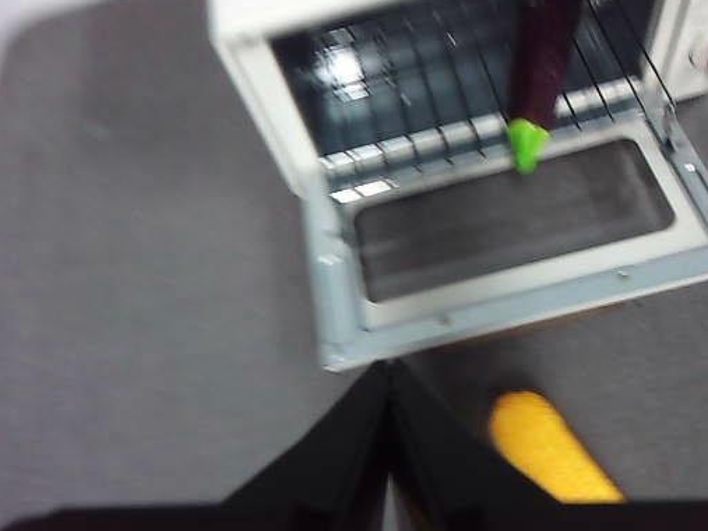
Q1. How far is point (x=564, y=250) from point (x=436, y=104), in centimetres? Answer in JSON.
A1. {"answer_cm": 15.2}

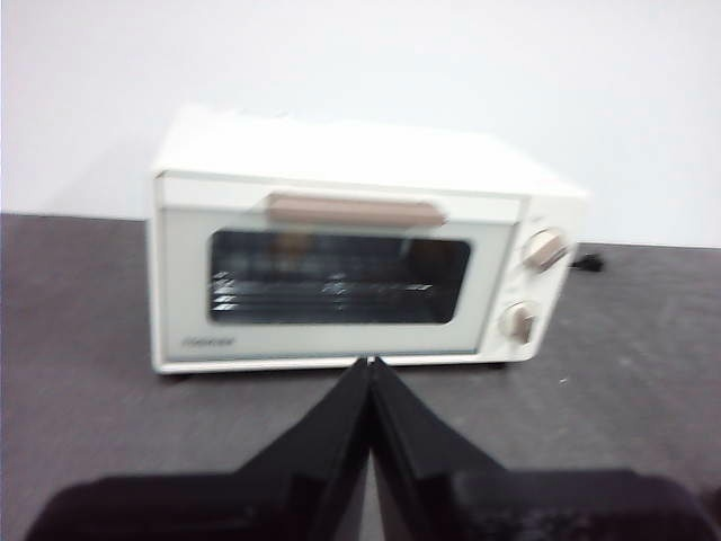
Q2. How far is point (x=374, y=312) from point (x=409, y=398), in centimetres? Answer in JSON.
A2. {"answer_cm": 36.1}

